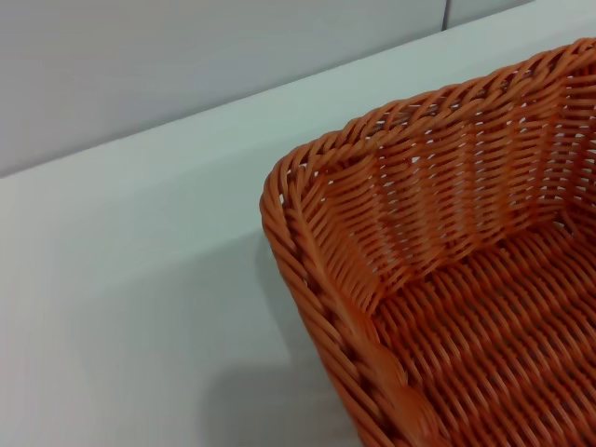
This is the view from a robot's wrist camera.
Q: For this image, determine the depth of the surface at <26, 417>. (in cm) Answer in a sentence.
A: The distance from the camera to the surface at <26, 417> comes out to 28.9 cm.
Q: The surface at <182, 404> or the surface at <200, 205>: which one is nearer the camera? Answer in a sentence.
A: Comparing the surface at <182, 404> with the surface at <200, 205>, the nearer to the camera is the surface at <182, 404>.
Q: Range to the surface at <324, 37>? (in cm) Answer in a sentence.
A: The surface at <324, 37> appears at a camera distance of 39.8 cm.
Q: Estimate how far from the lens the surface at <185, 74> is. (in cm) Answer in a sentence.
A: The surface at <185, 74> lies at roughly 39.0 cm from the camera.
